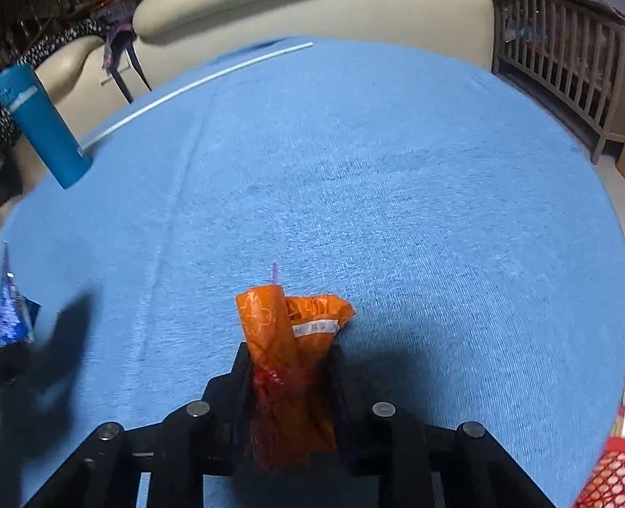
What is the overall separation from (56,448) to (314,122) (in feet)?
1.231

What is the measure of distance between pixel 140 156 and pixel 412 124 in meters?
0.334

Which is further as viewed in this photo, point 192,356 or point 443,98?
point 443,98

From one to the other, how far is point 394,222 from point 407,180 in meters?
0.046

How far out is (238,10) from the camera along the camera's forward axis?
51.4cm

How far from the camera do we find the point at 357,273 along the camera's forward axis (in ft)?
0.586

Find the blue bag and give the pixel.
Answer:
(12, 308)

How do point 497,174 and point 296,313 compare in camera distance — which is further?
point 497,174

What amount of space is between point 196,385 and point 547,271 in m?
0.227

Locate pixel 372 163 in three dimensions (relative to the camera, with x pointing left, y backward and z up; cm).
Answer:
(-5.0, -24.2, 7.5)

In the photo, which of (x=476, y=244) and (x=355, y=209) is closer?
(x=476, y=244)

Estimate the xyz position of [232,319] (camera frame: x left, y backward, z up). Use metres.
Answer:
(0.047, -0.172, -0.038)

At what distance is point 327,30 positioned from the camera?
0.563m

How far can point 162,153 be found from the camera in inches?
13.03

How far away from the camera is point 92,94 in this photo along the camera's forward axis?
604mm

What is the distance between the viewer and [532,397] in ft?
0.374

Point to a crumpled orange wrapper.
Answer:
(282, 333)

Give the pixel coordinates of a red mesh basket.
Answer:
(613, 486)

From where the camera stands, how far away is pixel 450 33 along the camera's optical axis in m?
0.534

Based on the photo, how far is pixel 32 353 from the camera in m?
0.173
